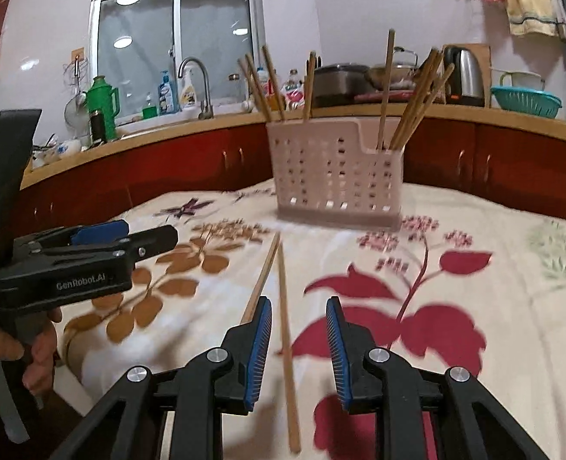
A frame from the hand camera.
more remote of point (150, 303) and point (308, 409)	point (150, 303)
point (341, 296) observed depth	22.7 cm
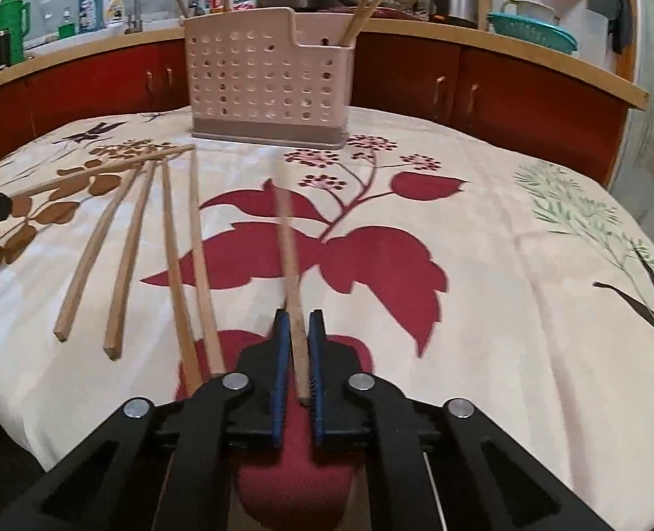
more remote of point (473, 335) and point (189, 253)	point (189, 253)
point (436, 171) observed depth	28.7 cm
